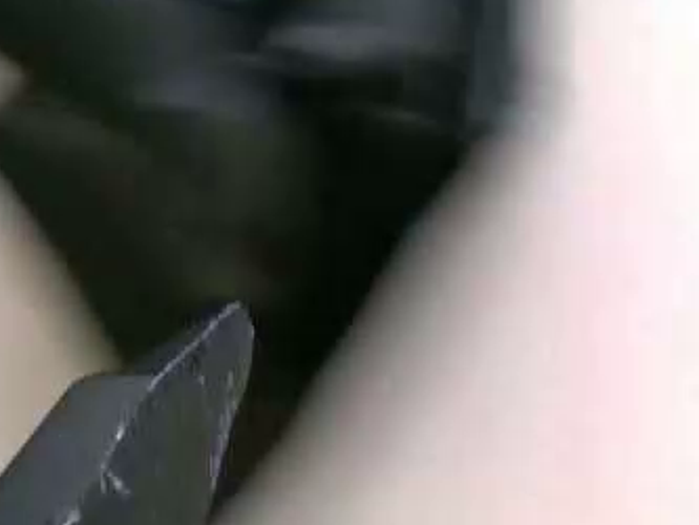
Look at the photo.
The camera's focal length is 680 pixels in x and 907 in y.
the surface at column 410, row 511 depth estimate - 0.323 m
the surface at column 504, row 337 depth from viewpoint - 0.312 m
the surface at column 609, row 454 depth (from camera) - 0.278 m
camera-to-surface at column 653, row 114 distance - 0.292 m
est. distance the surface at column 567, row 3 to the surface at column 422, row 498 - 0.192 m
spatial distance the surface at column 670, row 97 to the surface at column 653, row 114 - 0.009 m
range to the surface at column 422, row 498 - 0.320 m
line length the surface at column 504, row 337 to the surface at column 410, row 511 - 0.078 m
